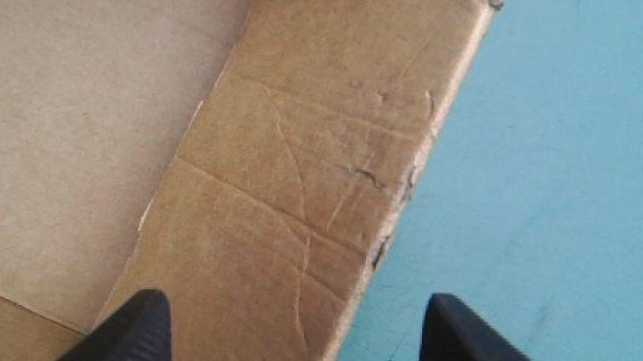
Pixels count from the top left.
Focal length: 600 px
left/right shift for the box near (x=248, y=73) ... left 1.8 cm
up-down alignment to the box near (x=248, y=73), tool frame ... up 2.7 cm
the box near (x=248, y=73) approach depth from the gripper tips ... 13.4 cm
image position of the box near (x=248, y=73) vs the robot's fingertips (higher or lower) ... higher
